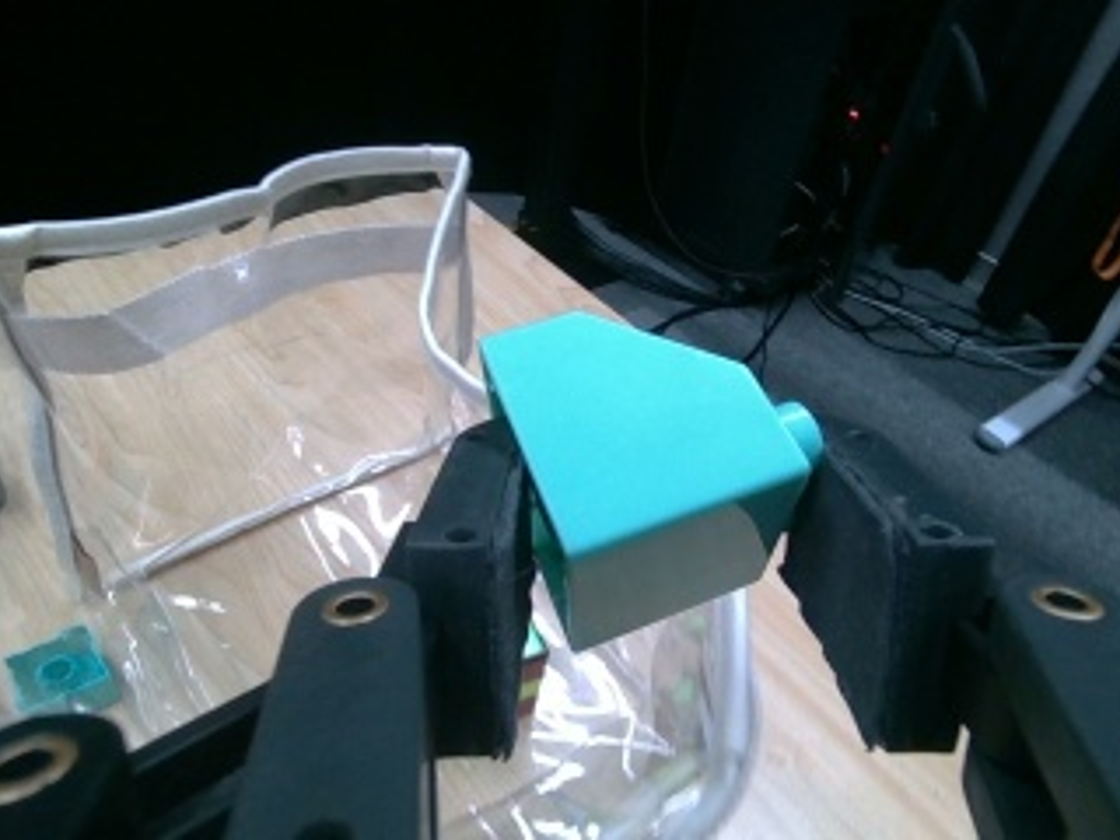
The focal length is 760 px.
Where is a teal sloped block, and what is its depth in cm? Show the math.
Location: (666, 456)
Endpoints: (537, 491), (802, 412)
Apparent size = √((802 − 537)² + (491 − 412)²) = 277 px
Actual size ≈ 3.4 cm
Distance = focal length × actual size / apparent size = 760 × 3.4 / 277 = 9.3 cm
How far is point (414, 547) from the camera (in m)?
0.071
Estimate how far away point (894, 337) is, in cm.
189.6
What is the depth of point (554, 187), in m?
1.749
